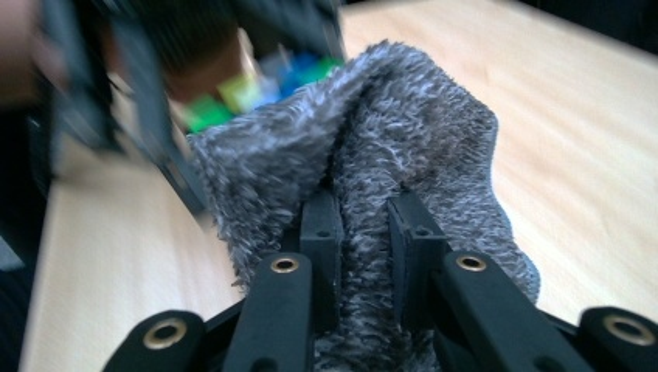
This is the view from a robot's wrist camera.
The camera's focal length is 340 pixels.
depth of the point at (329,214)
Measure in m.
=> The depth is 0.083 m.
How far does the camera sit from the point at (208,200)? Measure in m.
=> Approximately 0.091 m.
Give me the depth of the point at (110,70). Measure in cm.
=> I'd estimate 13.2 cm.
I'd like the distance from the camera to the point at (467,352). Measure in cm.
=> Estimated at 6.1 cm.
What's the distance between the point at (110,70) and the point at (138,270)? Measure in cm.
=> Roughly 13.5 cm in a straight line.
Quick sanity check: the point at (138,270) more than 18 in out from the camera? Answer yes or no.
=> No.
